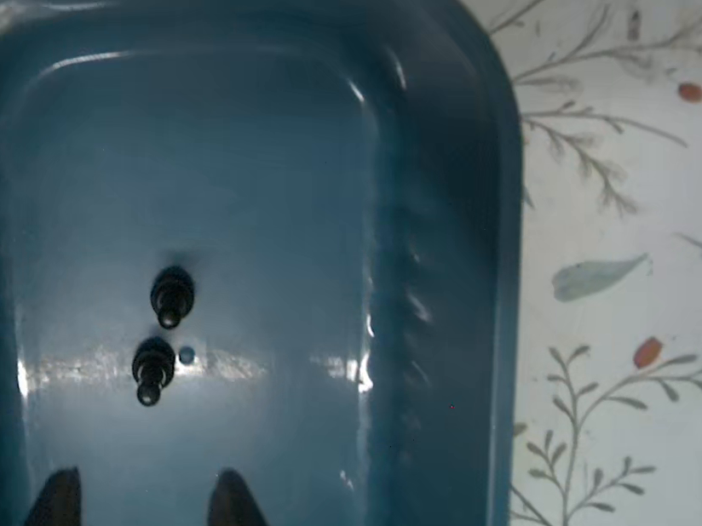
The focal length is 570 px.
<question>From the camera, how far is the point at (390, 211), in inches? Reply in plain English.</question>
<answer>The point at (390, 211) lies at roughly 8.2 inches from the camera.</answer>
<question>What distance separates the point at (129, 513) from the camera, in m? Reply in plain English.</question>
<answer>From the viewpoint of this photo, the point at (129, 513) is 0.222 metres away.</answer>
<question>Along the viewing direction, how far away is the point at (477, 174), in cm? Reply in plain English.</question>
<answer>The depth of the point at (477, 174) is 16.0 centimetres.</answer>
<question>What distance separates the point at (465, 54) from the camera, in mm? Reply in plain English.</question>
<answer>The point at (465, 54) has a depth from the camera of 143 millimetres.</answer>
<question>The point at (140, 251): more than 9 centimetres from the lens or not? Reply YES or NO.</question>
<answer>YES</answer>
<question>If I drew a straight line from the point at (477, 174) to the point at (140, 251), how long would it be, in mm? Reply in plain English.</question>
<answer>In the real scene, the point at (477, 174) and the point at (140, 251) are separated by 110 millimetres, point to point.</answer>
